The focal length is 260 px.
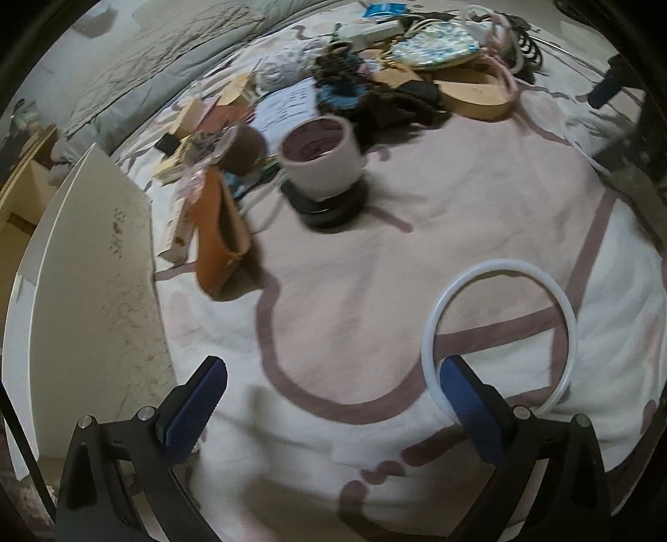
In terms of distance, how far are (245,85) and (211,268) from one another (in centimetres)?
27.4

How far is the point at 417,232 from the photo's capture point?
0.129 metres

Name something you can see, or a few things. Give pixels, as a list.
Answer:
- thin white ring (500, 333)

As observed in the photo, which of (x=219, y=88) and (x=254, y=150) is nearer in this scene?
(x=254, y=150)

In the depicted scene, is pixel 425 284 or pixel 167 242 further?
pixel 167 242

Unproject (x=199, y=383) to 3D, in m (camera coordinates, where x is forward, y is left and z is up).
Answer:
(0.082, 0.049, -0.037)

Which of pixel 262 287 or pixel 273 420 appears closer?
pixel 273 420

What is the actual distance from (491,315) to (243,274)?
14.2 centimetres

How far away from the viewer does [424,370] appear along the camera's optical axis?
107 mm

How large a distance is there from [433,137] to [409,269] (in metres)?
0.100

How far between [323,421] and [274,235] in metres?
0.113

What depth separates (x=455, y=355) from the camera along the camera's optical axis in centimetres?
9.7

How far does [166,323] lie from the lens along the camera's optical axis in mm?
167

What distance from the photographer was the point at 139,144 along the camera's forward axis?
310 mm

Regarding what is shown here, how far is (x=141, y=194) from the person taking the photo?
231mm

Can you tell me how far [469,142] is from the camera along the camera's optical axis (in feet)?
0.442

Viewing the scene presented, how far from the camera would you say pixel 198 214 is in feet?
0.572

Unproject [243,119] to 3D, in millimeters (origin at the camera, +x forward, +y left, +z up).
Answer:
(210, 89, 168)
